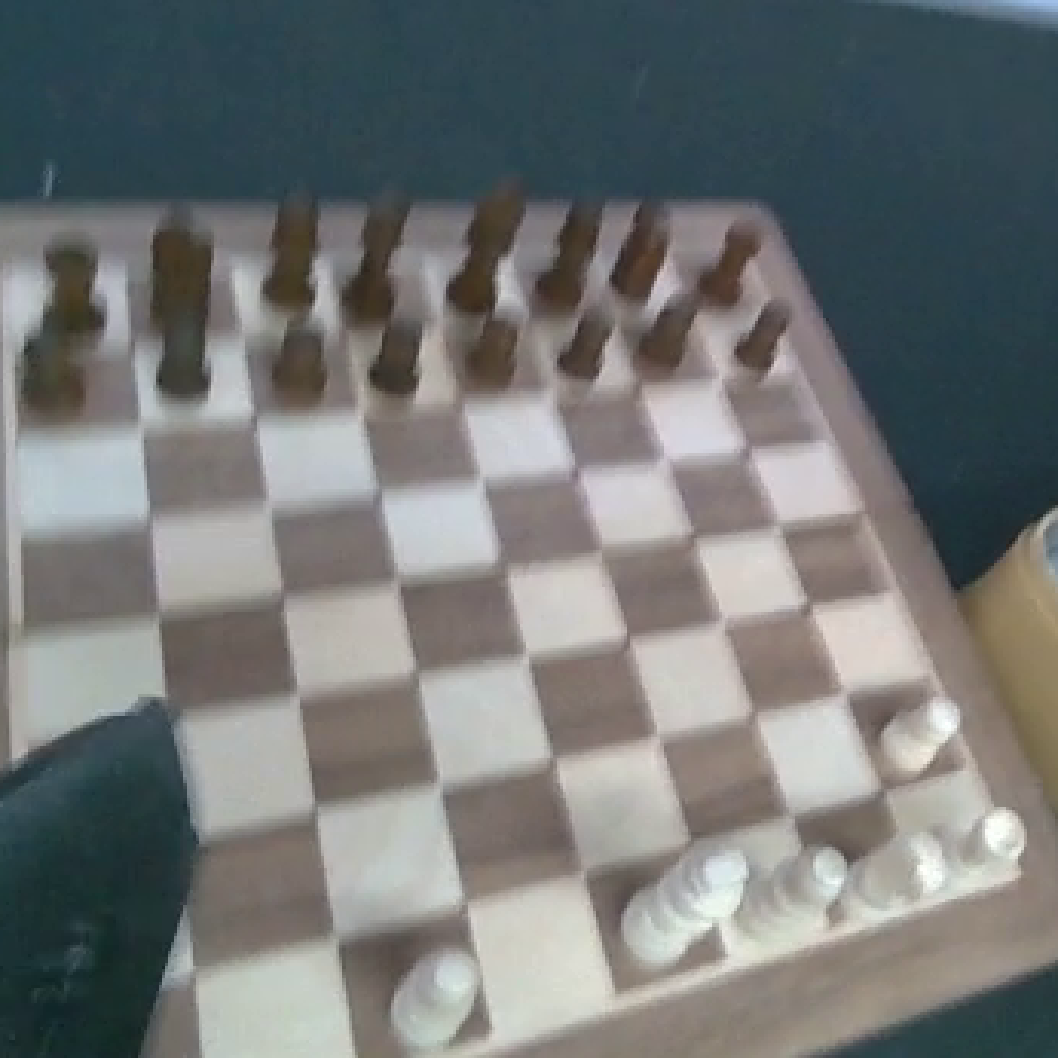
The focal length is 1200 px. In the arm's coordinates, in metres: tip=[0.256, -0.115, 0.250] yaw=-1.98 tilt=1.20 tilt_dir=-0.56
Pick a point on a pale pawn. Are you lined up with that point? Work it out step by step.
Pale pawn: at (432, 1007)
Where the gripper would land if lowered straight down: below the picture
Gap right in the picture: about 0.010 m
Gap up in the picture: about 0.033 m
Picture right, in the arm's axes = (cos(yaw), sin(yaw)) = (cos(-1.98), sin(-1.98)) = (-0.398, -0.917)
Picture up, in the arm's axes = (-sin(yaw), cos(yaw)) = (0.917, -0.398)
Move = gap right * picture right + gap up * picture up = 0.010 * (-0.398, -0.917) + 0.033 * (0.917, -0.398) = (0.026, -0.022) m
New position = tip + move = (0.256, -0.115) + (0.026, -0.022) = (0.282, -0.137) m
Length of the move = sqrt(0.026^2 + (-0.022)^2) = 0.034 m
Lined up (within 0.02 m)? 0.034 >= 0.02, so no
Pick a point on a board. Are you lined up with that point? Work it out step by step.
Board: at (493, 649)
Where the gripper would land if lowered straight down: below the picture
Gap right in the picture: about 0.012 m
Gap up in the picture: about 0.123 m
Picture right, in the arm's axes = (cos(yaw), sin(yaw)) = (cos(-1.98), sin(-1.98)) = (-0.398, -0.917)
Picture up, in the arm's axes = (-sin(yaw), cos(yaw)) = (0.917, -0.398)
Move = gap right * picture right + gap up * picture up = 0.012 * (-0.398, -0.917) + 0.123 * (0.917, -0.398) = (0.108, -0.060) m
New position = tip + move = (0.256, -0.115) + (0.108, -0.060) = (0.364, -0.175) m
Length of the move = sqrt(0.108^2 + (-0.060)^2) = 0.124 m
Lined up (within 0.02 m)? 0.124 >= 0.02, so no
